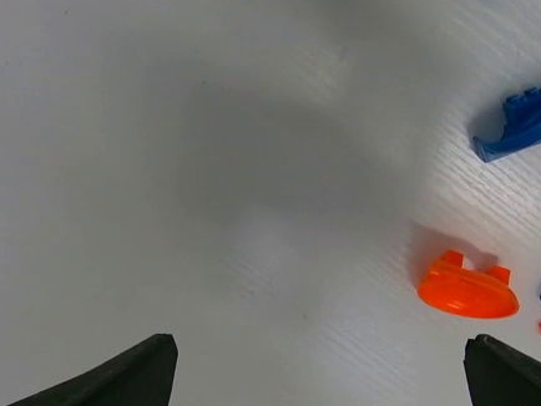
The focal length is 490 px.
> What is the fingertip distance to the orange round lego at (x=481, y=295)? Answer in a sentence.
The orange round lego at (x=481, y=295) is 10.9cm away.
